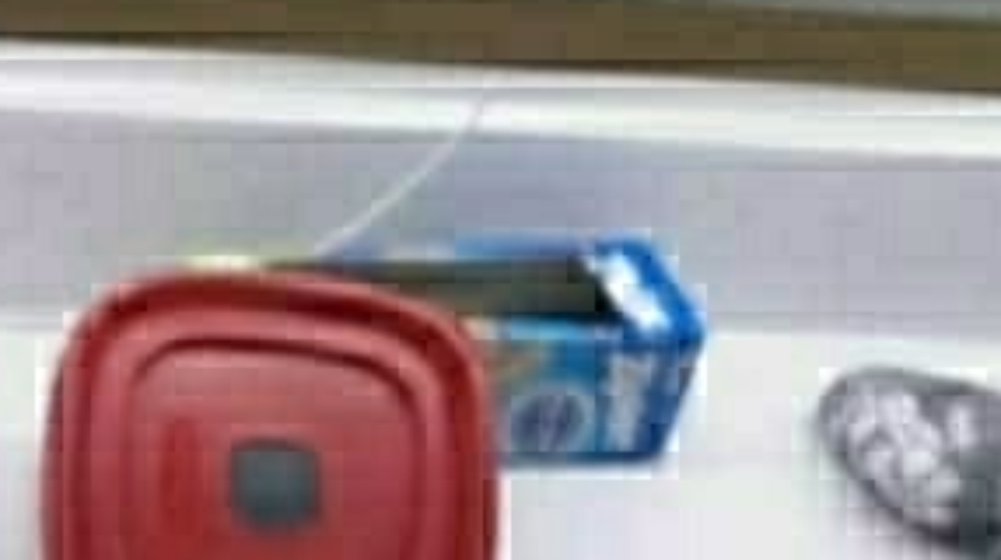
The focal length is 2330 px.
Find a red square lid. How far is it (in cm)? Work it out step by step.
Location: (271, 491)
Edges: (48, 477), (496, 501)
Apparent size = sqrt((496 - 48)**2 + (501 - 477)**2) = 449 px
Actual size ~ 13.5 cm
Distance = focal length * actual size / apparent size = 2330 * 13.5 / 449 = 70.1 cm
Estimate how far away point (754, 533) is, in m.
0.775
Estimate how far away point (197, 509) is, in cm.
68.8
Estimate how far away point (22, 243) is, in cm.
75.9
